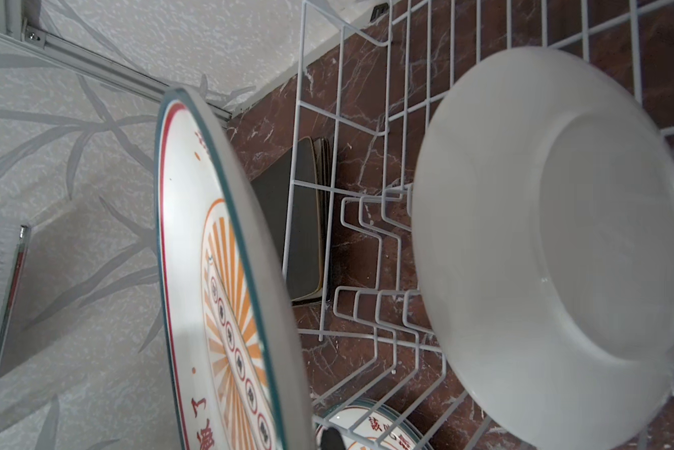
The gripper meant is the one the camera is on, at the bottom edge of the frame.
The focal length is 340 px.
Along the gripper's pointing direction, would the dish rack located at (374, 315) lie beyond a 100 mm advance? yes
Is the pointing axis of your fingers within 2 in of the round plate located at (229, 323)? yes
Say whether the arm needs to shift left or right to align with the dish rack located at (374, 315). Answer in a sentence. The dish rack located at (374, 315) lies to the gripper's right.
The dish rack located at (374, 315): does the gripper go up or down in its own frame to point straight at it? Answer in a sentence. In the gripper's own frame, the vertical direction toward the dish rack located at (374, 315) is down.
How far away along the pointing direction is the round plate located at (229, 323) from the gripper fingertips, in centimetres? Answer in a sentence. Depth-wise, along the approach, the round plate located at (229, 323) lies in front of the fingers by 6.1 cm.
